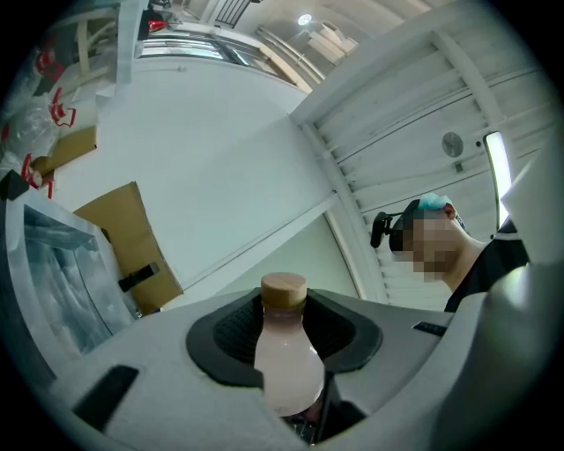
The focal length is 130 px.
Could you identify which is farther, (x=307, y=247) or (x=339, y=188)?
(x=339, y=188)

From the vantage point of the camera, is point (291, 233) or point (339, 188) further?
point (339, 188)

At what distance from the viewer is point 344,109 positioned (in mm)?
1256

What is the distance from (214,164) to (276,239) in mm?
647

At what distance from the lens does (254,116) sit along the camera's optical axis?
1.11 meters

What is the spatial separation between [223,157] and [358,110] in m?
1.61

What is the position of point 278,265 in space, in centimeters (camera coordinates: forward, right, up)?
(108.3, -3.3, -35.0)

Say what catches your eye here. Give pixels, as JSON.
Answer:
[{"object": "bottle", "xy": [286, 361]}, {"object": "sink", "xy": [53, 263]}]

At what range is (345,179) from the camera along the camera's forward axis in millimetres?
1652

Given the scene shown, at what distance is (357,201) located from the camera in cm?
166.7

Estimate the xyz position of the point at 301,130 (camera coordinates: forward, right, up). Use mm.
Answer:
(1560, 266, 1251)

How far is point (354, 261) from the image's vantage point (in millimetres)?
1663

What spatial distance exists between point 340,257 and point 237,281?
134.7 centimetres

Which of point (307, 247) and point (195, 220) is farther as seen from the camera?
point (307, 247)

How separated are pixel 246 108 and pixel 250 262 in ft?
4.73

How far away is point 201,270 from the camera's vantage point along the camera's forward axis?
1.940 feet

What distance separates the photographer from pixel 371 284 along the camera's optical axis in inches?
64.15

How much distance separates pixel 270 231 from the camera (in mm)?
919
